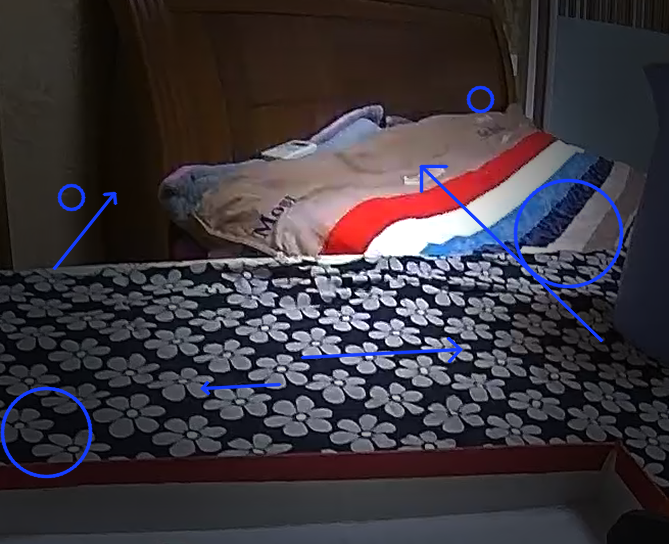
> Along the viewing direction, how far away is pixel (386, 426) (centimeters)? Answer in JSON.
{"answer_cm": 42}
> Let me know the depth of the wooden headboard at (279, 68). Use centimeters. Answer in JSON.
{"answer_cm": 148}
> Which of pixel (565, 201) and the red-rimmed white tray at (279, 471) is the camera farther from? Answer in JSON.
{"answer": "pixel (565, 201)"}
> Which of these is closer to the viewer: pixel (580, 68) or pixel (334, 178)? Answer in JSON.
{"answer": "pixel (334, 178)"}
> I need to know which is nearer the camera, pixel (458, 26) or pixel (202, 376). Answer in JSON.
{"answer": "pixel (202, 376)"}
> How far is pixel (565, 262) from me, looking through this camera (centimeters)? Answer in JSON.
{"answer_cm": 73}
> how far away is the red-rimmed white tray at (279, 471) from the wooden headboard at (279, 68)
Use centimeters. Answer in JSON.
{"answer_cm": 127}
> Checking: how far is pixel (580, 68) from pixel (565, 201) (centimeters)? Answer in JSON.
{"answer_cm": 195}
